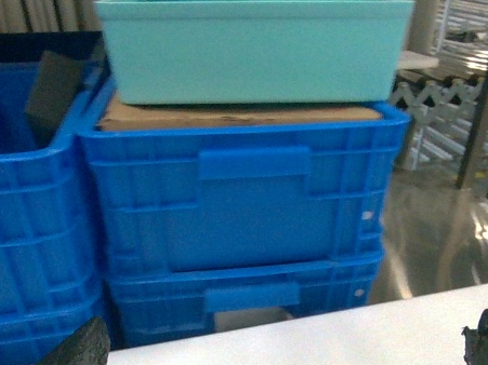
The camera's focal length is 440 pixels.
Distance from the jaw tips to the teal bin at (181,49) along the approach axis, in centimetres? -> 39.9
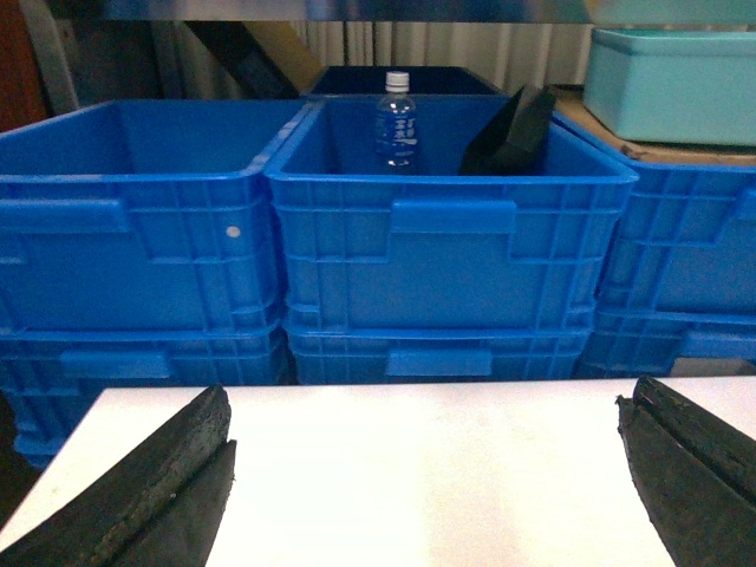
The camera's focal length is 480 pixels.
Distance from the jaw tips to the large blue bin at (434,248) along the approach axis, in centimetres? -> 31.1
